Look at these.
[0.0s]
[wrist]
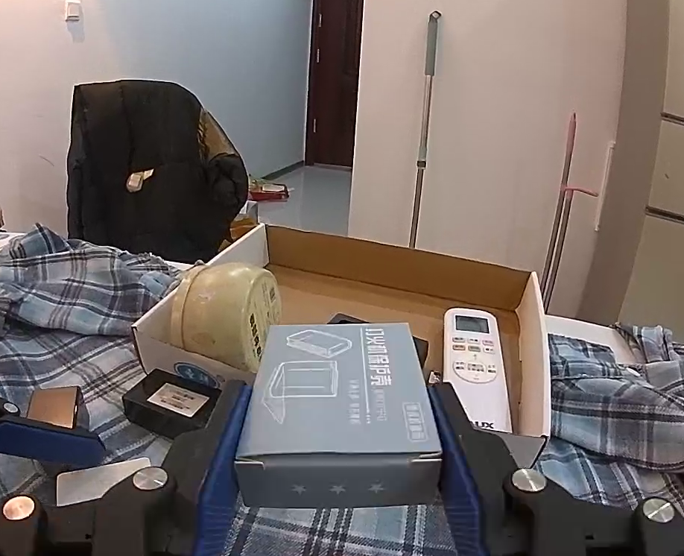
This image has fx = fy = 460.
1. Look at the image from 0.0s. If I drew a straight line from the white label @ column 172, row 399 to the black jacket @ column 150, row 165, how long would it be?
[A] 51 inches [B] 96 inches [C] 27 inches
[A]
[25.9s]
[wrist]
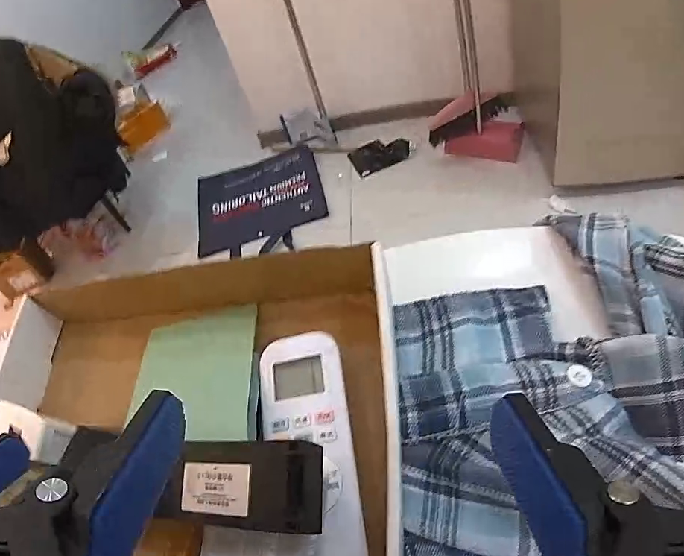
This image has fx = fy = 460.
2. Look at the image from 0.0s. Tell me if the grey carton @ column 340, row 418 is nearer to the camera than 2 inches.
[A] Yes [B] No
[B]
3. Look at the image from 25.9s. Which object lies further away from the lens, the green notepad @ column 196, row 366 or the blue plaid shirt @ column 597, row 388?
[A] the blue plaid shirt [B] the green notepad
[B]
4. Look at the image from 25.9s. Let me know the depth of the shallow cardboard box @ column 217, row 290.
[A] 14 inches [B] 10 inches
[B]
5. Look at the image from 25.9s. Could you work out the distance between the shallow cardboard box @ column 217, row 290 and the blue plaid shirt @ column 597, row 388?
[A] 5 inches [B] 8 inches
[B]
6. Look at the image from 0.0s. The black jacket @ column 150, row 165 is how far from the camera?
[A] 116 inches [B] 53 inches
[B]
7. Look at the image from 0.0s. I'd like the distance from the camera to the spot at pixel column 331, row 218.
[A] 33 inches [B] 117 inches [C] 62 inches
[B]
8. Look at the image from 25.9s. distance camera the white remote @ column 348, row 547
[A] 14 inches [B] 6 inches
[B]
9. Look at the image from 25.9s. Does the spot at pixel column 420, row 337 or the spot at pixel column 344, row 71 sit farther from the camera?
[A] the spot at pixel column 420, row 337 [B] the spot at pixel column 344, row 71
[B]
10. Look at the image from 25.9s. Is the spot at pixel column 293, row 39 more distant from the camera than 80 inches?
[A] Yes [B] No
[B]
